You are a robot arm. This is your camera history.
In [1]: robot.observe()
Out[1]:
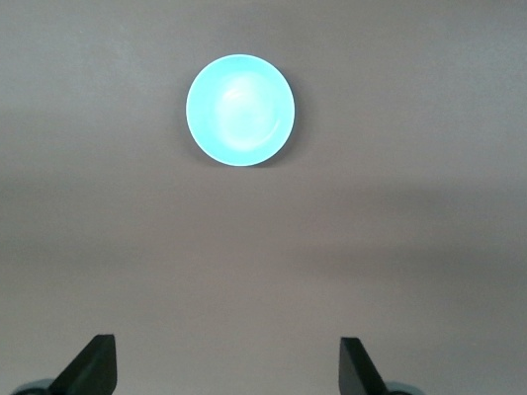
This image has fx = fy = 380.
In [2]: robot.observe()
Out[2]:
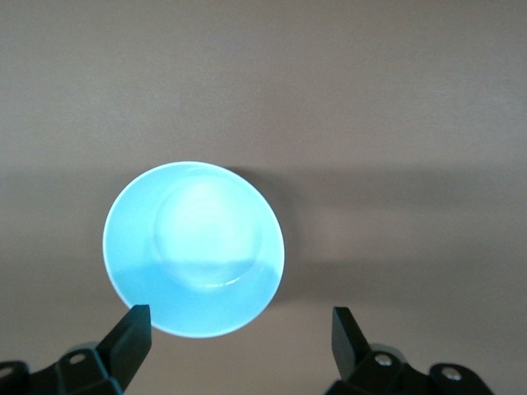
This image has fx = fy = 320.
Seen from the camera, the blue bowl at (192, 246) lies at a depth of 248 mm.
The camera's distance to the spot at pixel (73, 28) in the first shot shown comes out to 453 mm.
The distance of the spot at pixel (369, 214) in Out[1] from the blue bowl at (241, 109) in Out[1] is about 206 mm.
